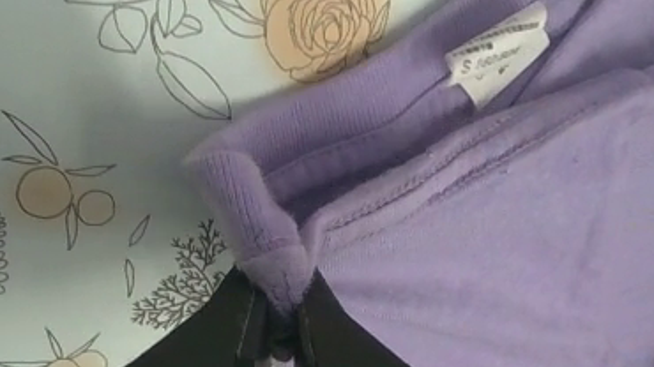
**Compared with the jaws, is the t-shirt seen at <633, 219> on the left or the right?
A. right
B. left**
A

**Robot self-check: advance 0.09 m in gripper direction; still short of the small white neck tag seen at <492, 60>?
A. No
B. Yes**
A

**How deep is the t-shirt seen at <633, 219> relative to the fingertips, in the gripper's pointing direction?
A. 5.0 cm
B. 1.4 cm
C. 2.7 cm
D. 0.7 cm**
A

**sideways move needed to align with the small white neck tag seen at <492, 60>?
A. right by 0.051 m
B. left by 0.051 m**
A

